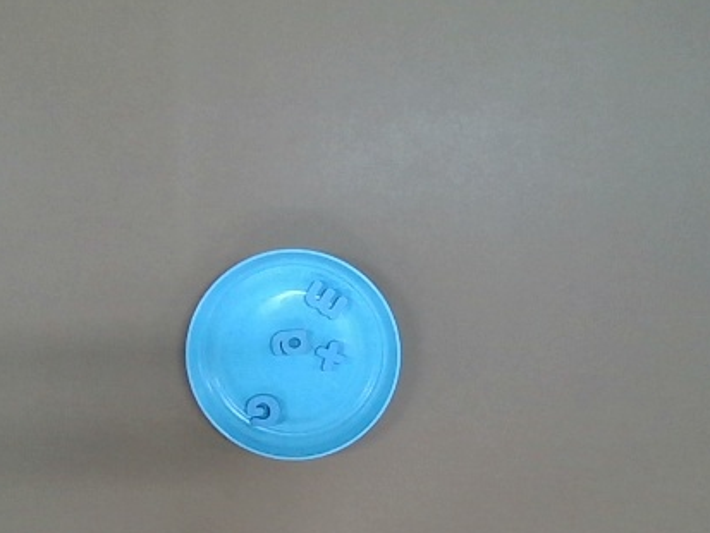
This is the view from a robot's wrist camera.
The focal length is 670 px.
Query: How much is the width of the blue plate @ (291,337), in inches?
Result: Maybe 7.7 in.
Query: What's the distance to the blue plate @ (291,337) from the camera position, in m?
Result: Approximately 0.629 m.
